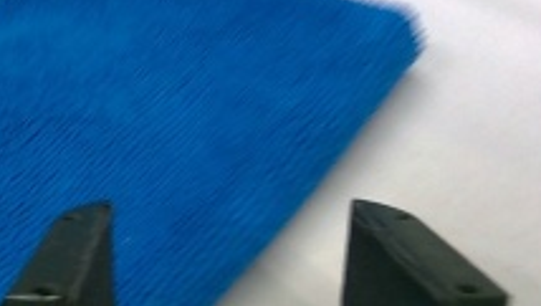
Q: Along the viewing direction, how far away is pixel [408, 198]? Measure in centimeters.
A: 15.6
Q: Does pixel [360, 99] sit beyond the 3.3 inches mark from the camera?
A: Yes.
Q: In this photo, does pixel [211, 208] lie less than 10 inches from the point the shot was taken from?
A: Yes.
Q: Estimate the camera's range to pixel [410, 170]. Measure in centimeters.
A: 16.1
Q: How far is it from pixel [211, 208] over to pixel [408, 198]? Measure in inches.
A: 2.1
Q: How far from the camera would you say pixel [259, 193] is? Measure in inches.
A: 6.0
